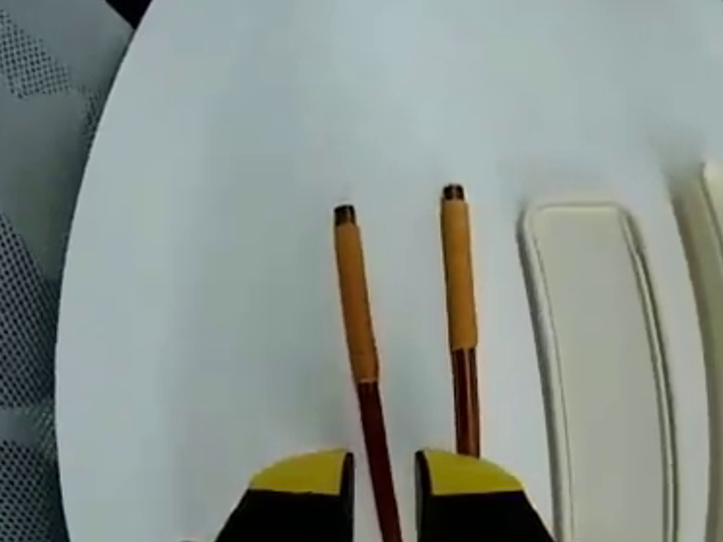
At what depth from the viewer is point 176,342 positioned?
136 millimetres

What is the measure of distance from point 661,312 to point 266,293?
0.156 meters

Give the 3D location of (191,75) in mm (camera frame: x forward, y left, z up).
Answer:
(181, 87, 99)

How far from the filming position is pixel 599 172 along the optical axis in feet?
0.520

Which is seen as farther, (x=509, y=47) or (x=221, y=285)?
(x=509, y=47)

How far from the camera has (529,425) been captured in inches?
4.91

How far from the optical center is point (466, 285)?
0.139 m

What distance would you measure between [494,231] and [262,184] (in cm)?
9.1

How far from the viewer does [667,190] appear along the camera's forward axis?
0.156 metres

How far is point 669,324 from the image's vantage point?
0.134m

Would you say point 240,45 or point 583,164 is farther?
point 240,45

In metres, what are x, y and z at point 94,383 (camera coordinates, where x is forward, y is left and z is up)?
(0.130, 0.103, -0.043)

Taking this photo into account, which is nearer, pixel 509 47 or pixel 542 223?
pixel 542 223

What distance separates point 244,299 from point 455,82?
0.438ft

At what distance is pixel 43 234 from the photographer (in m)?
0.164

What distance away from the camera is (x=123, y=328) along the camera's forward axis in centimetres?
13.7

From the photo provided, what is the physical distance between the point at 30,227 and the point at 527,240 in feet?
0.753

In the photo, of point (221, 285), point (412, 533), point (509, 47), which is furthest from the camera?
point (509, 47)

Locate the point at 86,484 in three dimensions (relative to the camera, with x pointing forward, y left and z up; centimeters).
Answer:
(11.7, 10.6, -8.2)

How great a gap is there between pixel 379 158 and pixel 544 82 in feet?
0.325

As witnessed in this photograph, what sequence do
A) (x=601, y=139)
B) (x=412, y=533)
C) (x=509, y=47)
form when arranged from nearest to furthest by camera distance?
(x=412, y=533)
(x=601, y=139)
(x=509, y=47)

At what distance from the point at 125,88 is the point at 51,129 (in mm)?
48

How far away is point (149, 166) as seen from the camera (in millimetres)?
162
